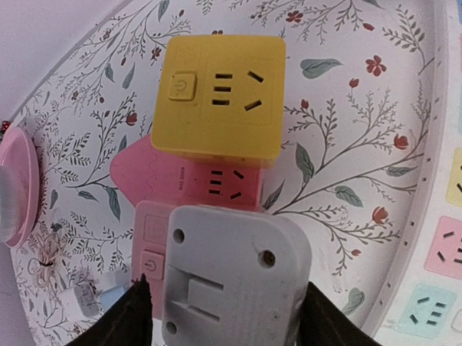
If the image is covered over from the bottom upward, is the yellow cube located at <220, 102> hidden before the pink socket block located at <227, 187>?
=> No.
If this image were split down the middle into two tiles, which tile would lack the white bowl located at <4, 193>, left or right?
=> Right.
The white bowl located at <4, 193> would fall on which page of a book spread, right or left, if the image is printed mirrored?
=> Right.
